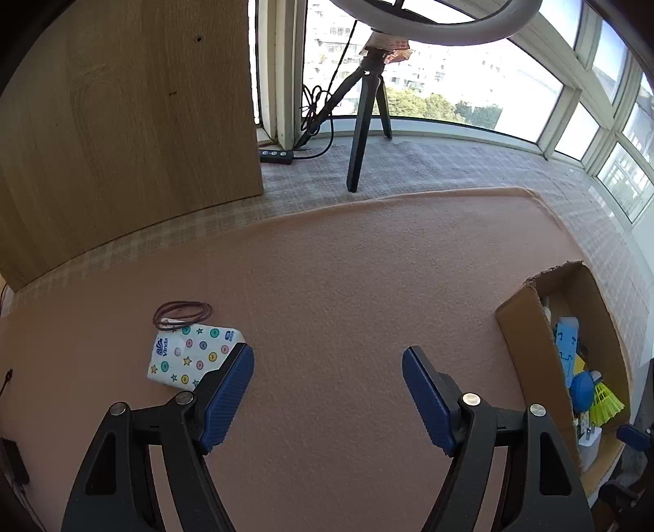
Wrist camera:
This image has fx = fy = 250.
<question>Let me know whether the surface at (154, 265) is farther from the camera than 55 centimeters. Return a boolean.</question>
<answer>False</answer>
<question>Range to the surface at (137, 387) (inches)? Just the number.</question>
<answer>6.4</answer>
